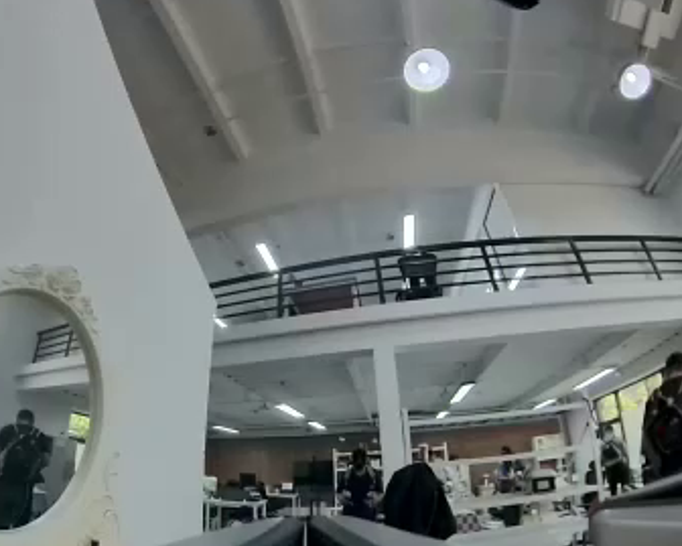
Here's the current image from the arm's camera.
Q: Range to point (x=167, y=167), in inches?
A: 188.3 in
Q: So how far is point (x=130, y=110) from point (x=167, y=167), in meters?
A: 4.336 m
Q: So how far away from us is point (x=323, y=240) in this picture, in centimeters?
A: 573.6 cm
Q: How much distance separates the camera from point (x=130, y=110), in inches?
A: 43.8 in
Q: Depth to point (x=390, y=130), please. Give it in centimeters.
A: 500.5 cm
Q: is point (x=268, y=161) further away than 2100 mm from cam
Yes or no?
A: yes
